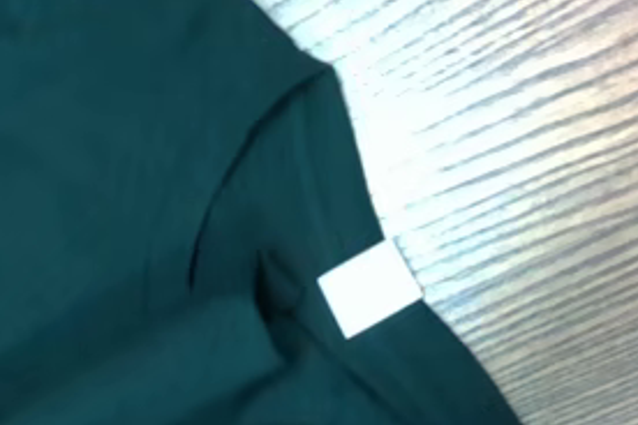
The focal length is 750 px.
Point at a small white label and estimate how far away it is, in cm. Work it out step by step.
Pixel: (368, 287)
Edges: (332, 308), (408, 266)
Span in the image = √((408 - 332)² + (308 - 266)²) = 87 px
Real span ≈ 3.5 cm
Depth = focal length · real span / span in the image = 750 · 3.5 / 87 = 30.2 cm
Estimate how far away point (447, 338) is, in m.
0.297
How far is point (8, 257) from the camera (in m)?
0.337
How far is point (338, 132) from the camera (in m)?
0.302
